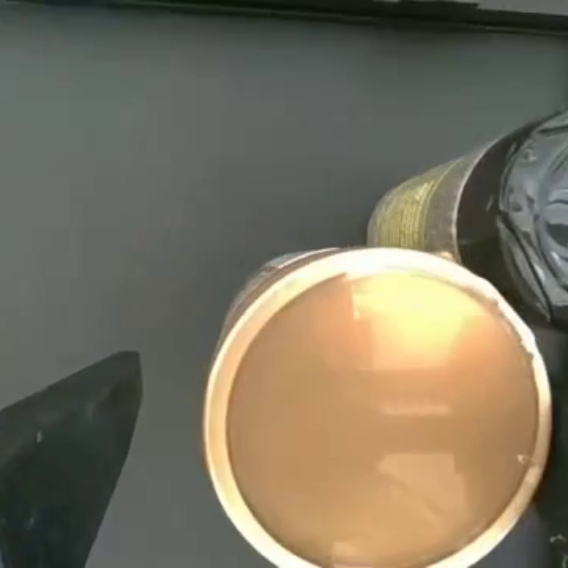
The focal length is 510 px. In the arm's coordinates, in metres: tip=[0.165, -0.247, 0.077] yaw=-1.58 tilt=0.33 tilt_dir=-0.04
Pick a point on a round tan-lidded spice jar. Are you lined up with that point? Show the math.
Round tan-lidded spice jar: pixel (379, 401)
Where the gripper would land: (322, 372)
Gap right in the picture ≈ 0.007 m
Gap up in the picture ≈ 0.001 m
Picture right, in the arm's axes = (cos(yaw), sin(yaw)) = (cos(-1.58), sin(-1.58)) = (-0.009, -1.000)
Picture up, in the arm's axes = (-sin(yaw), cos(yaw)) = (1.000, -0.009)
Move = gap right × picture right + gap up × picture up = 0.007 × (-0.009, -1.000) + 0.001 × (1.000, -0.009) = (0.001, -0.007) m
New position = tip + move = (0.165, -0.247) + (0.001, -0.007) = (0.166, -0.254) m
Distance to move = √(0.001² + (-0.007)²) = 0.007 m
Lined up (within 0.02 m)? 0.007 < 0.02, so yes
